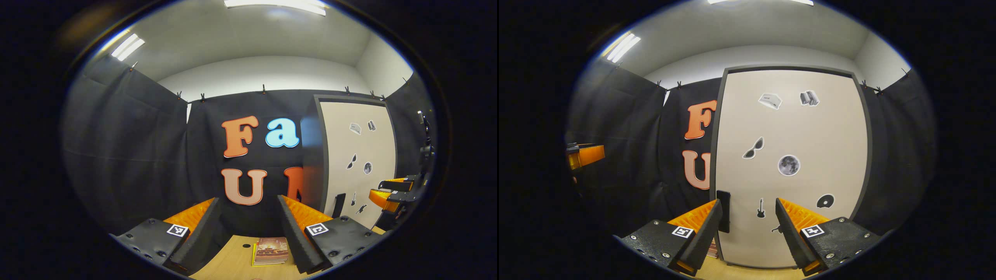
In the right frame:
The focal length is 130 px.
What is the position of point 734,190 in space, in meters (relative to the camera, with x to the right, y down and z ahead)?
(-0.036, 0.137, 0.296)

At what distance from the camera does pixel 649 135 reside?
28.36 inches

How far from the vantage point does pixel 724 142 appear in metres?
0.312

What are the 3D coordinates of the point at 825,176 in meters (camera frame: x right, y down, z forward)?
(0.179, 0.090, 0.244)

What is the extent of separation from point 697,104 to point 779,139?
2.265ft

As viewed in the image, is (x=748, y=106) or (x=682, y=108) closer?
(x=748, y=106)

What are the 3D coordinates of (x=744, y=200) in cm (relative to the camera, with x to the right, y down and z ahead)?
(-1.0, 16.5, 28.5)

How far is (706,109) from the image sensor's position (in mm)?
748

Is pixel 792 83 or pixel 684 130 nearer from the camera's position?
pixel 792 83

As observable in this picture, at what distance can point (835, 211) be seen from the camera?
0.720 ft

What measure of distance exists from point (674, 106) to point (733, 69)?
0.659m

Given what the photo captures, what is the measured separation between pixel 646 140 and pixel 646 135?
40 mm

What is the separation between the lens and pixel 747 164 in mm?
296

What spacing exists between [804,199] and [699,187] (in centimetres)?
66.8

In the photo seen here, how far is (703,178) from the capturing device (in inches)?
28.01

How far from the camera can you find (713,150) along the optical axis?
1.039ft

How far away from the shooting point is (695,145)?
72.3 cm

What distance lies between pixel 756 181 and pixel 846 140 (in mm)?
254

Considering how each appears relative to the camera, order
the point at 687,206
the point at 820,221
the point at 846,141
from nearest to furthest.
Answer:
the point at 820,221
the point at 846,141
the point at 687,206

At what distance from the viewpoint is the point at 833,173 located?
9.42 inches

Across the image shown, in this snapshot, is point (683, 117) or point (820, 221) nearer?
point (820, 221)

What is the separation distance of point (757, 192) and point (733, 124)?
0.662ft

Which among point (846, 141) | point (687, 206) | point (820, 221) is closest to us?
point (820, 221)
